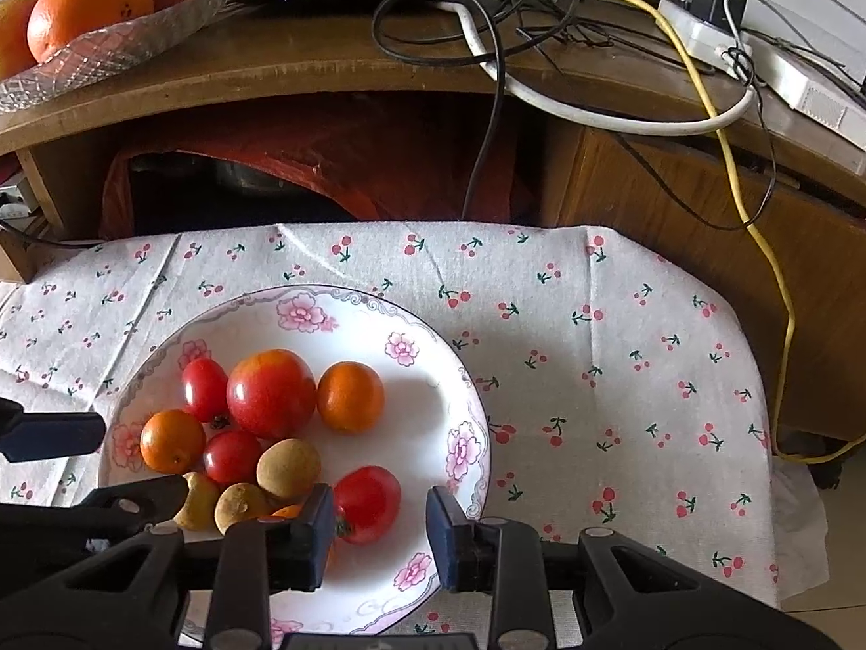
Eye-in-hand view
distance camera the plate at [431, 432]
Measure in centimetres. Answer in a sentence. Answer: The plate at [431, 432] lies at roughly 22.9 cm from the camera.
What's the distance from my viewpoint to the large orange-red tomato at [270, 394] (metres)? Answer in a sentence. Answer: The depth of the large orange-red tomato at [270, 394] is 0.217 m.
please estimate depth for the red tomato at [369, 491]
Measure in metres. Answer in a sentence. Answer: Relative to the camera, the red tomato at [369, 491] sits at a depth of 0.199 m.
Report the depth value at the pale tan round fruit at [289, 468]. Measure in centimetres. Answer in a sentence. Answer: The depth of the pale tan round fruit at [289, 468] is 21.0 cm.
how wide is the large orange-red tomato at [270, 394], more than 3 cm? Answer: yes
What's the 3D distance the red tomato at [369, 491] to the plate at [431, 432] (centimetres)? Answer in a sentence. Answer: Measured point to point, the red tomato at [369, 491] and the plate at [431, 432] are 4.7 cm apart.
